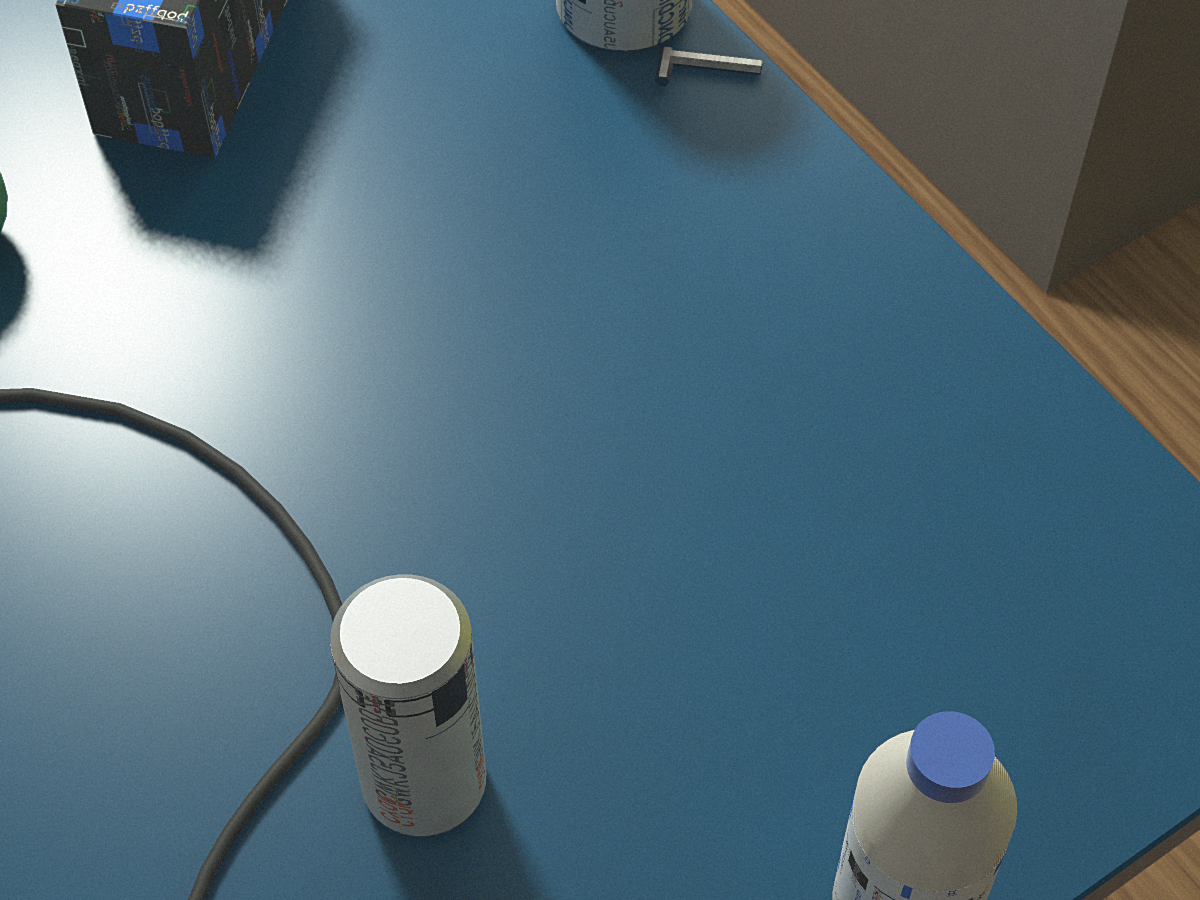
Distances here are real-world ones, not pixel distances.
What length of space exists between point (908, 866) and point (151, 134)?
0.57 metres

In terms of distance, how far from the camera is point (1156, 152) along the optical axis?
2.03 metres

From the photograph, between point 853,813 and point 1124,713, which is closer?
point 853,813

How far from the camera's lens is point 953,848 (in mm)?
781

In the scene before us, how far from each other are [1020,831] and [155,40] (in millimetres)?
552

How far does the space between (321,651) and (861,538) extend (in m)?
0.25

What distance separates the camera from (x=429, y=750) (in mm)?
834

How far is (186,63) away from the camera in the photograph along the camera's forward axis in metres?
1.05

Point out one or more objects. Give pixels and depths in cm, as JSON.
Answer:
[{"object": "bottle", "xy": [928, 816], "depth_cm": 77.6}, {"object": "can", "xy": [411, 702], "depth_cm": 79.8}]

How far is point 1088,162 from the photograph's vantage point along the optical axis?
1.96 meters

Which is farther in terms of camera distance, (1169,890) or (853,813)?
(1169,890)

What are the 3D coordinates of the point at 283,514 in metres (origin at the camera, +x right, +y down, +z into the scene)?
(-0.145, 0.030, 0.984)

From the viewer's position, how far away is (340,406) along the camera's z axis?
1025mm

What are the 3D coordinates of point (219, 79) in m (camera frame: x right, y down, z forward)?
(-0.194, -0.189, 1.094)

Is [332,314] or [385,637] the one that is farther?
[332,314]

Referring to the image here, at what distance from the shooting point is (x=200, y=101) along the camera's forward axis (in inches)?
42.39

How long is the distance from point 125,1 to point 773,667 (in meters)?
0.45

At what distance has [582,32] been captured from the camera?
114.7cm
